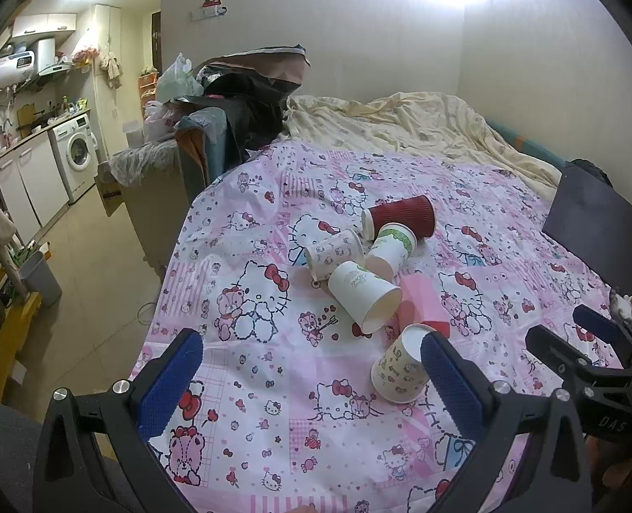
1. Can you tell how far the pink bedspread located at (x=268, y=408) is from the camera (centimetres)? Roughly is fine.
It's 23 centimetres away.
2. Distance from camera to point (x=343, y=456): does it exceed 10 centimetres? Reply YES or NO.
YES
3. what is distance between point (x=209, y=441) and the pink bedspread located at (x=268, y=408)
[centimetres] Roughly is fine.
approx 7 centimetres
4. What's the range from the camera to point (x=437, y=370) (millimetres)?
Its depth is about 88 millimetres.
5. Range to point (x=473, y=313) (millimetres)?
Point (x=473, y=313) sits about 356 millimetres away.
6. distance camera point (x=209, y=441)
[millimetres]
Its depth is about 178 millimetres.
